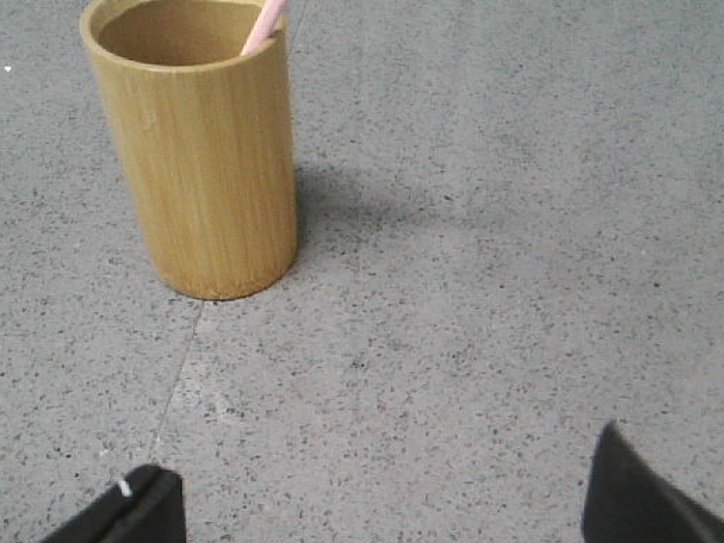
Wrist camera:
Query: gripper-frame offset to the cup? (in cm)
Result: For the jaws to reach the cup, they need to travel 7.2 centimetres to the left, 5.2 centimetres up and 18.7 centimetres forward.
